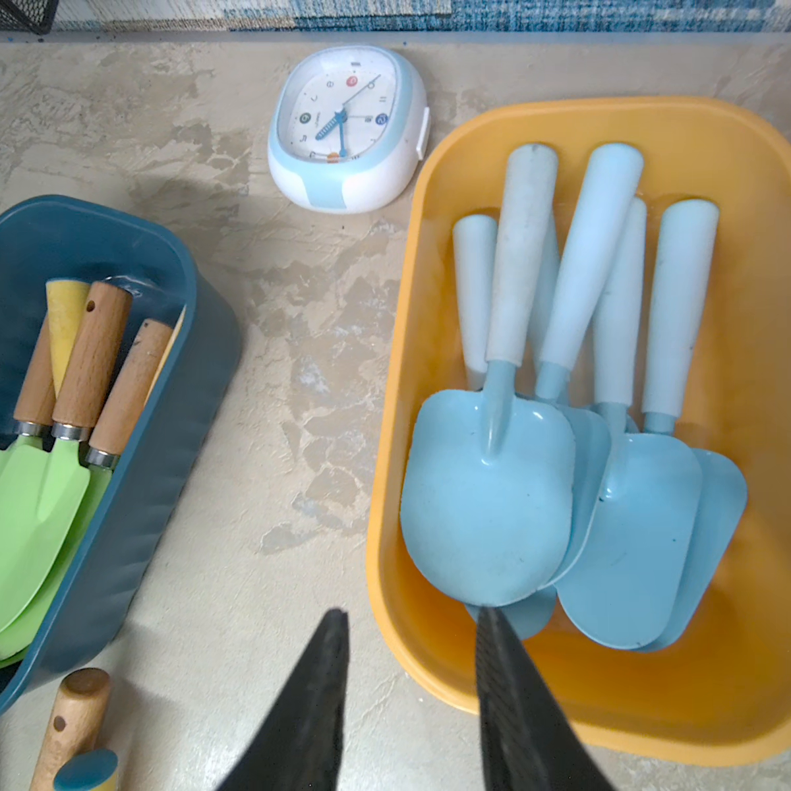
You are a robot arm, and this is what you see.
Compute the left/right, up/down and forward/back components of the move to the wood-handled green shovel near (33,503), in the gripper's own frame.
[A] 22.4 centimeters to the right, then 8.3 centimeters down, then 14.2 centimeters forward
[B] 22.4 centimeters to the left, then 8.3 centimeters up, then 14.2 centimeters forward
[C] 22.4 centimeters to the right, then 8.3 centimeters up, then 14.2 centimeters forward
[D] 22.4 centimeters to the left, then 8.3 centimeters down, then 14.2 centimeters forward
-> D
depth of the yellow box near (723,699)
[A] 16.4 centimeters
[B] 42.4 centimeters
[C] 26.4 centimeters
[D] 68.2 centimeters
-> A
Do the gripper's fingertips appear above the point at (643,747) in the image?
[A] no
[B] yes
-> B
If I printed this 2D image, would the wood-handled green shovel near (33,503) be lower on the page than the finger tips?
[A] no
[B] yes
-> A
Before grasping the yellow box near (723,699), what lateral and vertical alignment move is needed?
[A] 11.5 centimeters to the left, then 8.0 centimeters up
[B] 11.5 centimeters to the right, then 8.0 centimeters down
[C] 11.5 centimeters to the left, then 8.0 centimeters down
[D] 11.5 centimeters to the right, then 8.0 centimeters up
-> B
